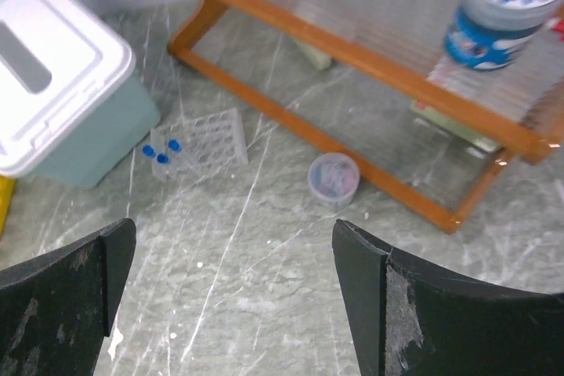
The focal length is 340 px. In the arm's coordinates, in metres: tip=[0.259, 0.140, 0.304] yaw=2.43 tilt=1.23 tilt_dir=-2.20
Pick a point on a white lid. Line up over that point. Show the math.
White lid: pixel (30, 62)
Going straight down, the gripper lands at: (293, 281)
Gap right in the image ≈ -0.308 m
Gap up in the image ≈ 0.262 m
Image right, in the arm's axes = (cos(yaw), sin(yaw)) = (cos(2.43), sin(2.43)) = (-0.757, 0.653)
Image up, in the arm's axes = (-sin(yaw), cos(yaw)) = (-0.653, -0.757)
Move = gap right · image right + gap up · image up = -0.308 · (-0.757, 0.653) + 0.262 · (-0.653, -0.757) = (0.062, -0.399) m
Target = tip + move = (0.259, 0.140) + (0.062, -0.399) = (0.321, -0.259) m
Distance to move = √(0.062² + (-0.399)²) = 0.404 m
Lined up to begin with (within 0.02 m)? 0.404 ≥ 0.02, so no
